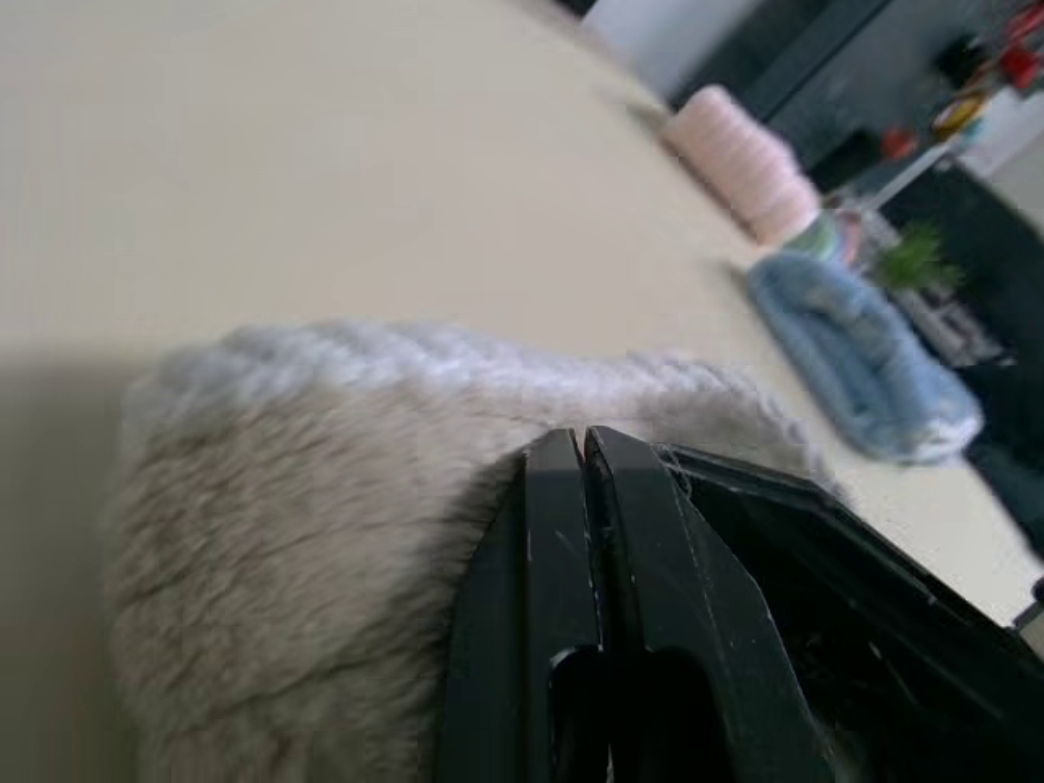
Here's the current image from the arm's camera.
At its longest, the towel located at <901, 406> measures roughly 15.6 cm.
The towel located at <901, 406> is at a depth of 34.7 cm.
